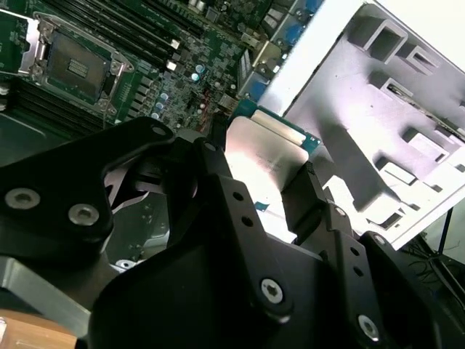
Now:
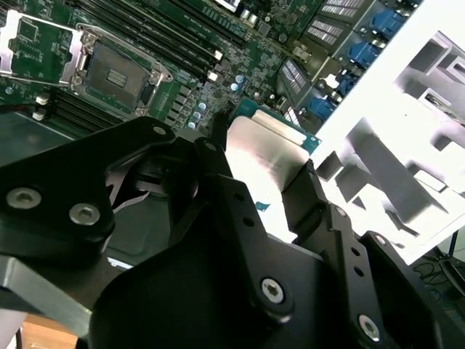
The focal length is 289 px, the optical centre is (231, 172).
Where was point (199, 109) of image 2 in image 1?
[162, 100]
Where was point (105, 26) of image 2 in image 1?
[62, 15]
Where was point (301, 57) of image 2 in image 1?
[250, 44]
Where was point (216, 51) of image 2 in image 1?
[173, 40]
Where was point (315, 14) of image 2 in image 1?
[272, 3]
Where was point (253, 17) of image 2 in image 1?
[201, 3]
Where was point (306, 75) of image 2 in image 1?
[251, 61]
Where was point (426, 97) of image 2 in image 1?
[388, 88]
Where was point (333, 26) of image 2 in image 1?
[279, 12]
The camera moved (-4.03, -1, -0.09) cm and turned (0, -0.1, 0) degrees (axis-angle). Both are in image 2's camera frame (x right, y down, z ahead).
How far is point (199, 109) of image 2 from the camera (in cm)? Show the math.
Match in image 1: (162, 100)
Lens distortion: small
With the camera's turn undone = (162, 100) rotated by (0, 0.1, 0) degrees = (163, 100)
Shift in x = 163 - 199 = -36 px
Pixels from centre = 163 - 231 = -68 px
Depth = (focal length · move right - pixels from centre · move ahead) / shift = (289 · (-4.03) - (-68) · (-0.09)) / (-36) = (-1164.67 - 6.12) / (-36) = -1170.79 / (-36) = 32.5 cm
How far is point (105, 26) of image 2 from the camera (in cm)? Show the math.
Match in image 1: (62, 15)
Lens distortion: small
With the camera's turn undone = (62, 15) rotated by (0, 0.1, 0) degrees = (63, 15)
Shift in x = 63 - 105 = -42 px
Pixels from centre = 63 - 231 = -168 px
Depth = (focal length · move right - pixels from centre · move ahead) / shift = (289 · (-4.03) - (-168) · (-0.09)) / (-42) = (-1164.67 - 15.12) / (-42) = -1179.79 / (-42) = 28.1 cm
